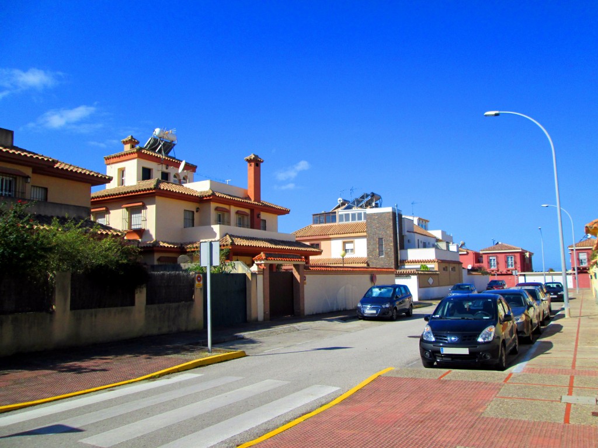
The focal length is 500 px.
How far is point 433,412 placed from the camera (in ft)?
22.3

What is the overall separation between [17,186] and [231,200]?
14.0 meters

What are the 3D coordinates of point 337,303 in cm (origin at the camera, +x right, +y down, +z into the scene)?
(210, 428, 2683)

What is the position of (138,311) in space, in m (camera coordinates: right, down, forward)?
(-4.88, 2.65, 15.05)

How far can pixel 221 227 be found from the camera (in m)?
29.6

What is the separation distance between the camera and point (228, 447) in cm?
560

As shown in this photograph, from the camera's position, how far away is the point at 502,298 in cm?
1155

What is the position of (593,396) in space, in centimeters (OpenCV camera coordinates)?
(427, 251, 720)

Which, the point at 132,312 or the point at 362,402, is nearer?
the point at 362,402

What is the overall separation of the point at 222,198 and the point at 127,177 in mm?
10687

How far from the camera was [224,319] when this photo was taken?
18.7 meters

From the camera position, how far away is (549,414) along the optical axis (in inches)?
253

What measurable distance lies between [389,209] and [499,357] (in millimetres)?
38026

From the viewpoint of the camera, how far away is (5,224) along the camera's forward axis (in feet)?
37.3

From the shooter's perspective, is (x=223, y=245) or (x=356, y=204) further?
(x=356, y=204)

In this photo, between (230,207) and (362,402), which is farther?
(230,207)

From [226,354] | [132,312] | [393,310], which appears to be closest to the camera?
[226,354]

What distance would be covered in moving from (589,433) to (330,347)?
29.1 ft

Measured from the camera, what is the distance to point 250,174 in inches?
1447

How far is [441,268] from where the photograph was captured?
1905 inches

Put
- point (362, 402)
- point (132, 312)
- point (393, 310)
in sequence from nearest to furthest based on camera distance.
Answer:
point (362, 402) < point (132, 312) < point (393, 310)

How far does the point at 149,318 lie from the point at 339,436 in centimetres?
1083

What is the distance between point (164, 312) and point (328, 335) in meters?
5.63
